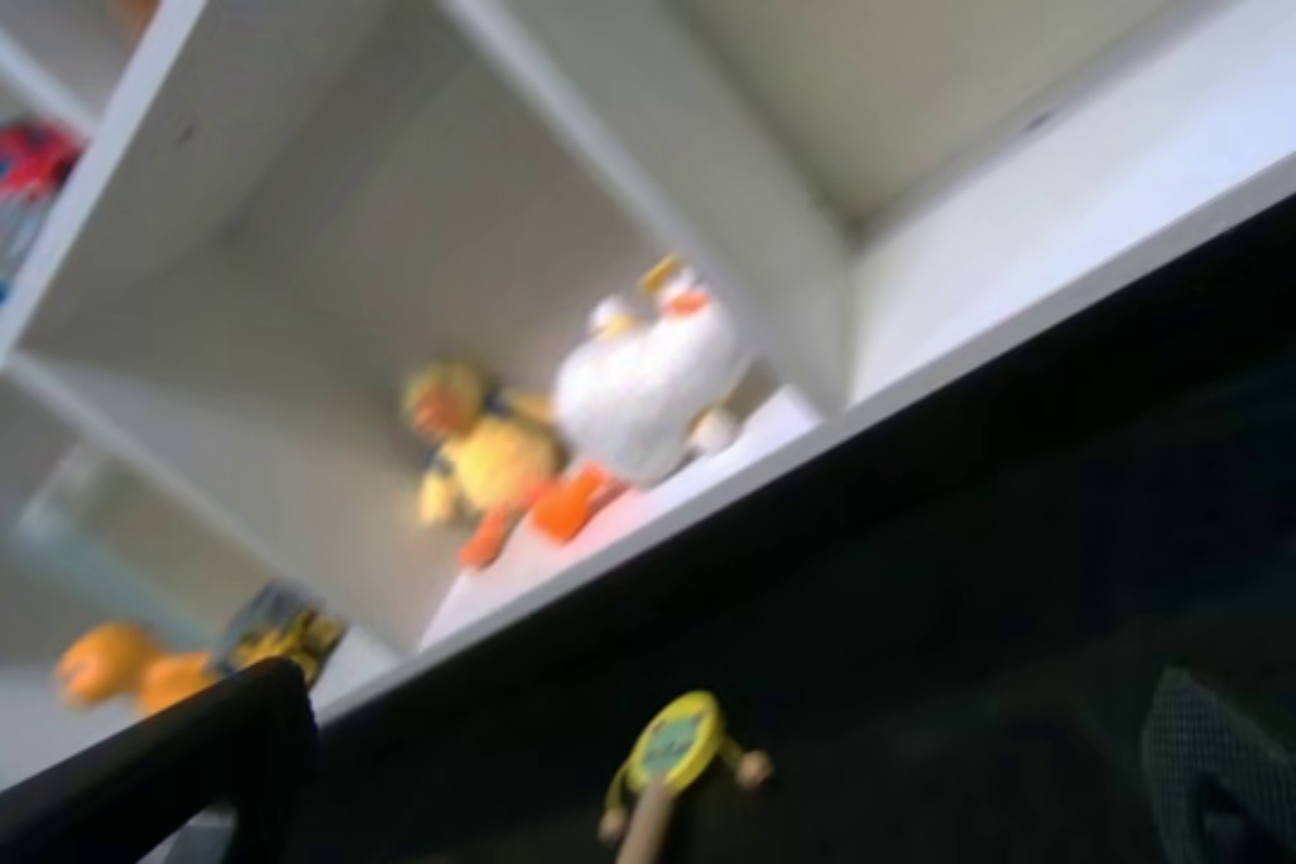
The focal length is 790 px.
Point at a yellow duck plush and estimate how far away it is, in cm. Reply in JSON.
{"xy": [486, 423], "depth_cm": 50.0}
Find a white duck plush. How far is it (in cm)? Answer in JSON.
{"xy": [651, 375], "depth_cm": 34.9}
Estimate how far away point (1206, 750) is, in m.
0.082
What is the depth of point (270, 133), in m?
0.419
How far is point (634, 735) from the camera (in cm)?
41.3
